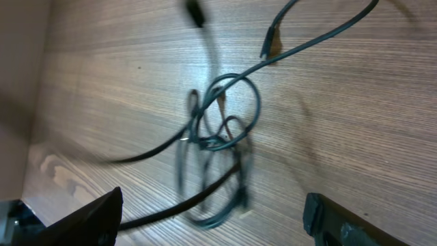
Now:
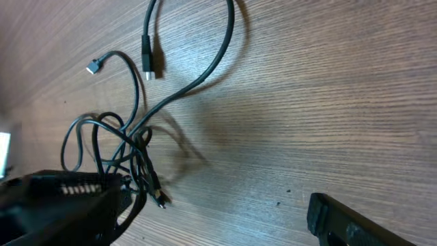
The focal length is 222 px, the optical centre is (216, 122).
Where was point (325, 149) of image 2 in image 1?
[416, 190]
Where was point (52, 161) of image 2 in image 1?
[88, 115]
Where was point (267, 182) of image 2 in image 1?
[346, 201]
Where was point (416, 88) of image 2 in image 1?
out of view
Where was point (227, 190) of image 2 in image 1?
[299, 198]
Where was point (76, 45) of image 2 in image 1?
[182, 25]
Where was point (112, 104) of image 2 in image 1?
[200, 87]
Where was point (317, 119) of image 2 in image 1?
[418, 165]
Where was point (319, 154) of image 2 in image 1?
[409, 193]
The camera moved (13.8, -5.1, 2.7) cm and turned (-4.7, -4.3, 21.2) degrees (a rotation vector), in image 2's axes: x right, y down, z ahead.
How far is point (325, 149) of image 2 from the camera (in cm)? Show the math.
In image 1: (416, 190)
Lens distortion: small
With the camera's turn undone = (416, 190) rotated by (4.7, 4.3, -21.2) degrees = (455, 91)
Disparity in x = 455 - 325 = 130 px
Pixels from centre = 455 - 216 = 239 px
Depth = (focal length * move right - pixels from centre * move ahead) / disparity = (222 * 13.8 - 239 * 2.7) / 130 = (3063.6 - 645.3) / 130 = 2418.3 / 130 = 18.6 cm
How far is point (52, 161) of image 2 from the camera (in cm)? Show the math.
In image 1: (88, 115)
Lens distortion: small
With the camera's turn undone = (88, 115) rotated by (4.7, 4.3, -21.2) degrees = (112, 140)
Disparity in x = 112 - 52 = 60 px
Pixels from centre = 112 - 216 = -104 px
Depth = (focal length * move right - pixels from centre * move ahead) / disparity = (222 * 13.8 - (-104) * 2.7) / 60 = (3063.6 - (-280.8)) / 60 = 3344.4 / 60 = 55.7 cm
